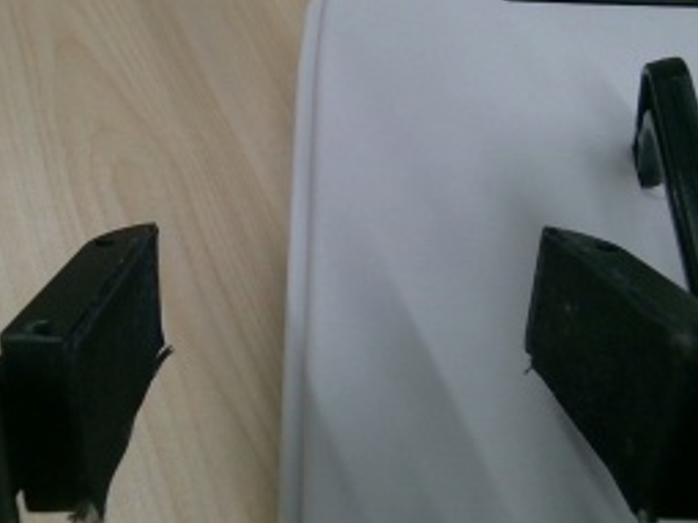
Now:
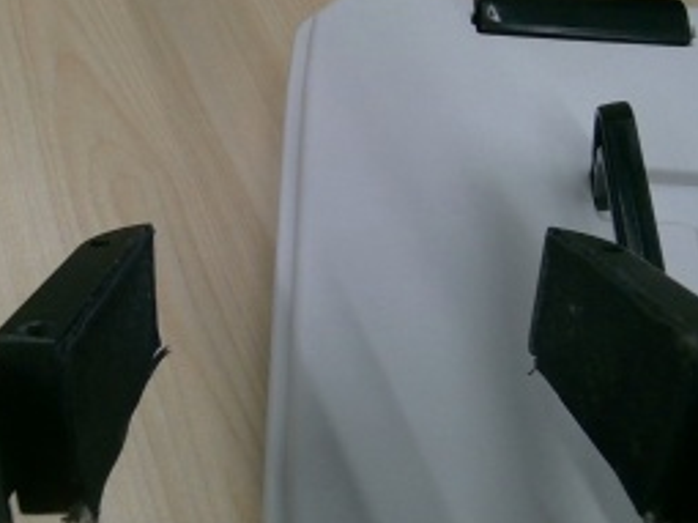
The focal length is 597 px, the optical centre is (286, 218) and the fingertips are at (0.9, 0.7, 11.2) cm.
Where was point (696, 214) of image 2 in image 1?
out of view
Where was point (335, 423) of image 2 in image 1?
[350, 422]
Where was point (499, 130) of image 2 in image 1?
[530, 102]
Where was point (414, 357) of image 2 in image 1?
[438, 352]
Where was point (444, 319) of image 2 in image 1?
[469, 309]
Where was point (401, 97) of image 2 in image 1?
[421, 69]
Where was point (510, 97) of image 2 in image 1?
[541, 67]
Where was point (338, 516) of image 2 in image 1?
out of view
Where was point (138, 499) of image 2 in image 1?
[143, 507]
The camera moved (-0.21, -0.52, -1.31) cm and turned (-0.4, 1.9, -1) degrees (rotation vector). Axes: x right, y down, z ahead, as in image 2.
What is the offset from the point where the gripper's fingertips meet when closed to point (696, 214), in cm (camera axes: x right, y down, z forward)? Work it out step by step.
In image 1: out of view, so can't triangulate
Depth by eye ~ 17.3 cm
Right of the camera = (x - centre x) * depth / focal length = (696 - 286) * 17.3 / 597 = 11.9 cm
Down from the camera = (y - centre y) * depth / focal length = (214 - 218) * 17.3 / 597 = -0.1 cm
From the fingertips = (right, down, depth) - fingertips = (11.9, -0.1, 17.3) - (0.9, 0.7, 11.2) = (11.0, -0.8, 6.1) cm
Between the fingers? no
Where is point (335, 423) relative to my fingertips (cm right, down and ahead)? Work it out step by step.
In image 1: (350, 422)
Lens distortion: small
With the camera's turn undone = (350, 422) rotated by (0.4, -1.9, 1) degrees = (326, 418)
Shift in x = 326 - 335 = -9 px, too small to triangulate
Depth by eye ~ 14.4 cm
Right of the camera = (x - centre x) * depth / focal length = (335 - 286) * 14.4 / 597 = 1.2 cm
Down from the camera = (y - centre y) * depth / focal length = (423 - 218) * 14.4 / 597 = 4.9 cm
From the fingertips = (right, down, depth) - fingertips = (1.2, 4.9, 14.4) - (0.9, 0.7, 11.2) = (0.3, 4.2, 3.2) cm
Between the fingers? no
